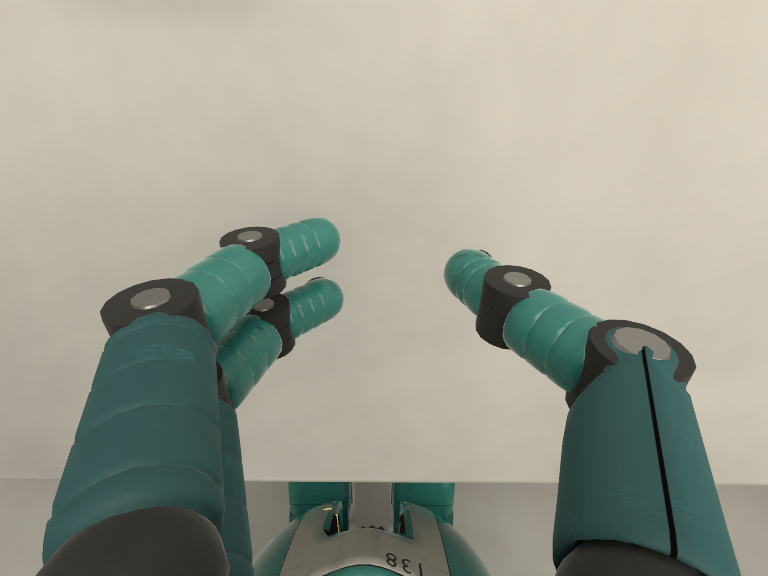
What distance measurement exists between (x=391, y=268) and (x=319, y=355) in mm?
94

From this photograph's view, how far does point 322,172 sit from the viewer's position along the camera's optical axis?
21.1 centimetres

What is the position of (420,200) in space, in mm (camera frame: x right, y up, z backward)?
(22, 52, -219)

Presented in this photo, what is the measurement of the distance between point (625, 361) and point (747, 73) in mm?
214

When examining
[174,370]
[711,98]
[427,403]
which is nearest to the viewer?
[174,370]

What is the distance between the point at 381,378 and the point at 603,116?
0.226 m

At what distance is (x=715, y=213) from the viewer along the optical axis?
0.223m

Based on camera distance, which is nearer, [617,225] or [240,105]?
[240,105]

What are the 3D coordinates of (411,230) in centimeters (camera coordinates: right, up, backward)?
(1.7, 3.6, -22.9)

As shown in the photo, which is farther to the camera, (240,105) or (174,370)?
(240,105)

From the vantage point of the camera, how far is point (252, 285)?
0.093 metres

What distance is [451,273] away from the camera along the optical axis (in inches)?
4.71

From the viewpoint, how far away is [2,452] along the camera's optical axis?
0.346m

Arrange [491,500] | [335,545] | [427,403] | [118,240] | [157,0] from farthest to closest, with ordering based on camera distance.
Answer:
[491,500], [335,545], [427,403], [118,240], [157,0]

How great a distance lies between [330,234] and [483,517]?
1.049 metres

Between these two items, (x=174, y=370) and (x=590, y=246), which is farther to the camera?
(x=590, y=246)

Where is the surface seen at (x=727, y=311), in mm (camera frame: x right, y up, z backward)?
(244, -17, -260)

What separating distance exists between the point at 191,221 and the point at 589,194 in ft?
0.793

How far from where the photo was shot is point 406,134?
0.200 metres

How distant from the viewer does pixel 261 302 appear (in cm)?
11.5

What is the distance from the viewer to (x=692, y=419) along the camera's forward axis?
64mm

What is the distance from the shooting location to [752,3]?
17.0 centimetres

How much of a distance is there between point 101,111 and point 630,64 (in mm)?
275
